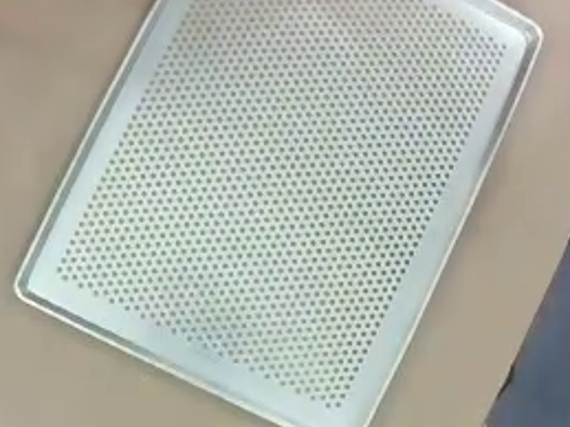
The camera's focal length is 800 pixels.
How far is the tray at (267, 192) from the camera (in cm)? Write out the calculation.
Actual size ≈ 30.9 cm
Edge pixels: (114, 77), (453, 241)
Size in pixels = √((453 − 114)² + (241 − 77)²) = 377 px
Distance from the camera = focal length × actual size / size in pixels = 800 × 30.9 / 377 = 65.6 cm
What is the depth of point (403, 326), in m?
0.640
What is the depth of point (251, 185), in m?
0.636
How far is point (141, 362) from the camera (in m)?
0.639
